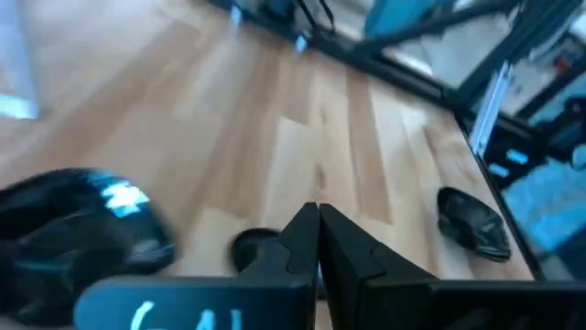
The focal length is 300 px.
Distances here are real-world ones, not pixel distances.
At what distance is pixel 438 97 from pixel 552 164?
0.313m

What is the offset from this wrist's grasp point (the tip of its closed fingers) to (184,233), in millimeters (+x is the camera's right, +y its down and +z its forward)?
(-87, 26, 96)

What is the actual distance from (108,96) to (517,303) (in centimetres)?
30.3

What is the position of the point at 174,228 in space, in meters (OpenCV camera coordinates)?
(-0.083, 0.042, 0.204)

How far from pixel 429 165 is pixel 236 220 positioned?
0.285 m

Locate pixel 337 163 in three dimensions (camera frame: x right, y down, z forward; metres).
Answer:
(0.046, -0.004, 0.321)

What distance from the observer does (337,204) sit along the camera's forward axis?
11.07 inches

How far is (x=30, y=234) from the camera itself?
0.150 metres

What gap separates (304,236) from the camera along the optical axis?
0.076 metres

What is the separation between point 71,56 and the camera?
0.270 m

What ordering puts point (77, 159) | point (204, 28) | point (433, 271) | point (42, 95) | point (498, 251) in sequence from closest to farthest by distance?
point (77, 159) < point (42, 95) < point (433, 271) < point (498, 251) < point (204, 28)

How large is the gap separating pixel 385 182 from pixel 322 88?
166 millimetres

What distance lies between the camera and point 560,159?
603 mm

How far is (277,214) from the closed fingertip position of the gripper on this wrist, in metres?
0.141

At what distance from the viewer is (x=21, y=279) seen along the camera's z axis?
0.137m

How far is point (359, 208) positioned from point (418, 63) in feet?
1.479

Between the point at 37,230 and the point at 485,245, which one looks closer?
the point at 37,230

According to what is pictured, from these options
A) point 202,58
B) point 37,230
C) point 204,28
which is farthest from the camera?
point 204,28

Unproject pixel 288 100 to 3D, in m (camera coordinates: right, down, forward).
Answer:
(-0.007, -0.082, 0.363)

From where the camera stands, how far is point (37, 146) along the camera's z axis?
204 millimetres

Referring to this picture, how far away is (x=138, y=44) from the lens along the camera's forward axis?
0.320m

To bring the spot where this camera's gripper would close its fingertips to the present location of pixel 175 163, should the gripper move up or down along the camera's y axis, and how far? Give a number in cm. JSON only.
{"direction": "up", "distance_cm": 2.2}

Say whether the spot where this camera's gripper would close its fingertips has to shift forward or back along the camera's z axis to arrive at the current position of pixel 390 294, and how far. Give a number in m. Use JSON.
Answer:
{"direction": "back", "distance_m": 0.061}

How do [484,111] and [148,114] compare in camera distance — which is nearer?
[148,114]

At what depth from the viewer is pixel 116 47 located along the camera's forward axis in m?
0.303

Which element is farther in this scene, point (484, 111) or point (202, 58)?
point (484, 111)

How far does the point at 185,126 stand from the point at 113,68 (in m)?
0.094
